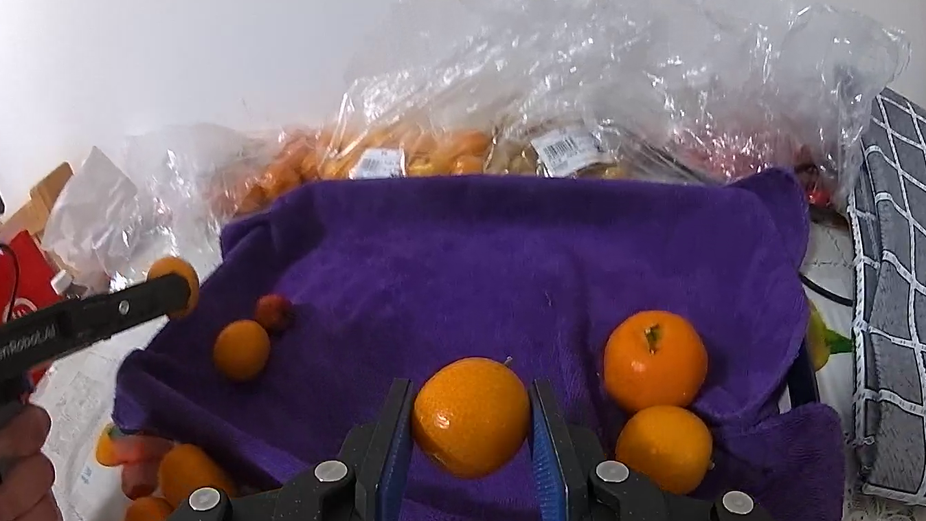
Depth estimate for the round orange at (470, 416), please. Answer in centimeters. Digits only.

10.0

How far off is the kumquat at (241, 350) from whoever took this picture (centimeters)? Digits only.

19.9

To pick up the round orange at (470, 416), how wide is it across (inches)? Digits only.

1.2

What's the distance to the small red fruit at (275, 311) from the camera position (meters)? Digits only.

0.230

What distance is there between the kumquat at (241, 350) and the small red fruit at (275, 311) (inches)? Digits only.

1.5

